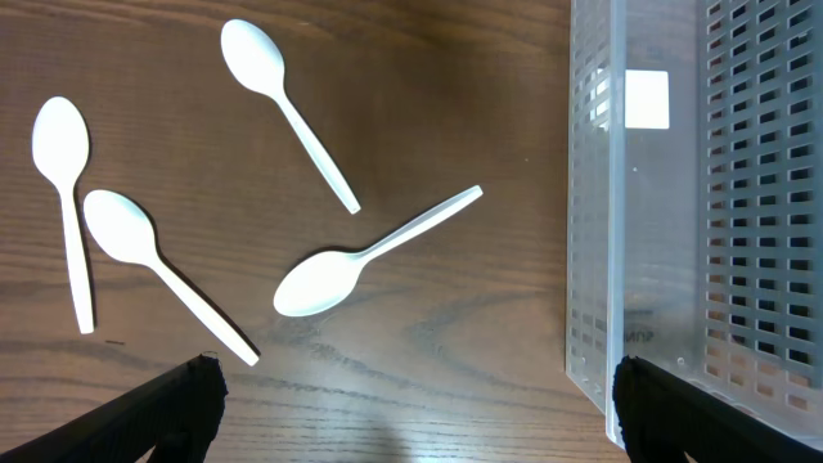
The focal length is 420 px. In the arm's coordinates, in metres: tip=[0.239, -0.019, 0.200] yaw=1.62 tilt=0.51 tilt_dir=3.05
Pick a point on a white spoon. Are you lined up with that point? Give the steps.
White spoon: at (118, 223)
Where the gripper would land: (392, 292)
Gap right in the picture ≈ -0.195 m
Gap up in the picture ≈ 0.049 m
Picture right, in the arm's axes = (cos(yaw), sin(yaw)) = (cos(1.62), sin(1.62)) = (-0.049, 0.999)
Picture up, in the arm's axes = (-sin(yaw), cos(yaw)) = (-0.999, -0.049)
Move = gap right × picture right + gap up × picture up = -0.195 × (-0.049, 0.999) + 0.049 × (-0.999, -0.049) = (-0.039, -0.197) m
Target = tip + move = (0.239, -0.019) + (-0.039, -0.197) = (0.200, -0.216) m
Length of the move = √((-0.039)² + (-0.197)²) = 0.201 m
Lined up (within 0.02 m)? 0.201 ≥ 0.02, so no
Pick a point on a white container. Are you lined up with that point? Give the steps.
White container: at (696, 121)
Where the gripper would land: (392, 292)
Gap right in the picture ≈ 0.236 m
Gap up in the picture ≈ 0.133 m
Picture right, in the arm's axes = (cos(yaw), sin(yaw)) = (cos(1.62), sin(1.62)) = (-0.049, 0.999)
Picture up, in the arm's axes = (-sin(yaw), cos(yaw)) = (-0.999, -0.049)
Move = gap right × picture right + gap up × picture up = 0.236 × (-0.049, 0.999) + 0.133 × (-0.999, -0.049) = (-0.144, 0.229) m
Target = tip + move = (0.239, -0.019) + (-0.144, 0.229) = (0.095, 0.210) m
Length of the move = √((-0.144)² + 0.229²) = 0.271 m
Lined up (within 0.02 m)? 0.271 ≥ 0.02, so no
